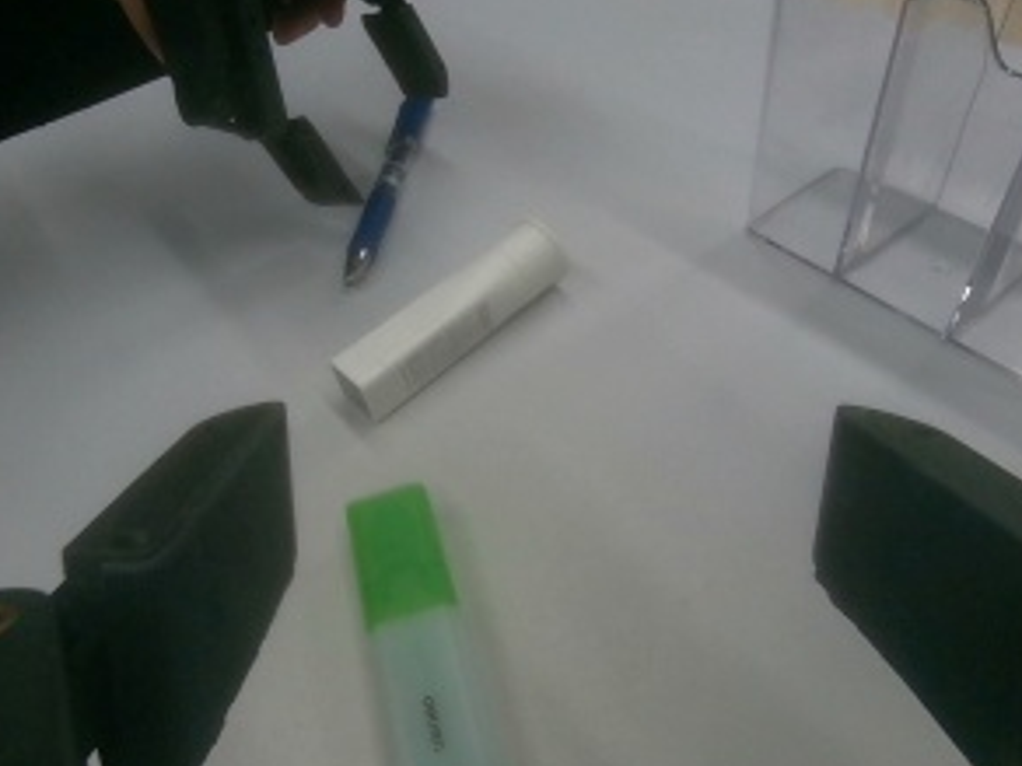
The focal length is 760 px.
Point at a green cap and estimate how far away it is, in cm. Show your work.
Pixel: (407, 585)
Edges: (357, 566), (438, 542)
Size in the image = sqrt((438 - 357)**2 + (566 - 542)**2) = 84 px
Physical size ~ 2.2 cm
Distance from the camera = focal length * physical size / size in the image = 760 * 2.2 / 84 = 19.9 cm
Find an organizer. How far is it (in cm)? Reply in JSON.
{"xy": [995, 176], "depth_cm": 19.9}
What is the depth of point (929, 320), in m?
0.242
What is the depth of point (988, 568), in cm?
7.1
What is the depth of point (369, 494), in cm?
23.3
